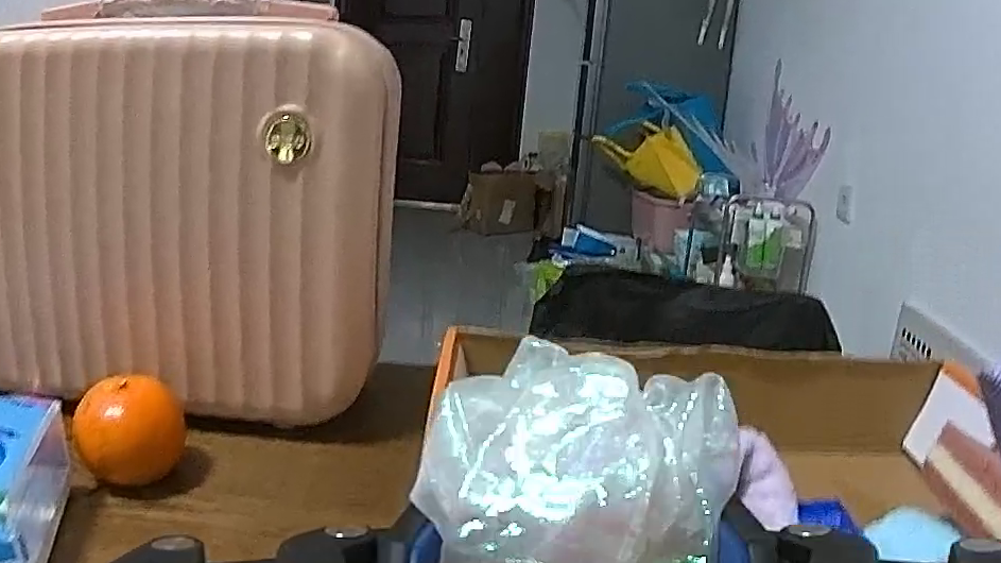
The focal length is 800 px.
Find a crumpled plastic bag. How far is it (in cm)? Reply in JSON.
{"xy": [581, 505], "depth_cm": 11.5}
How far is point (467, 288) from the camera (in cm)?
330.4
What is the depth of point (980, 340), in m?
1.249
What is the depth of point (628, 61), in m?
2.866
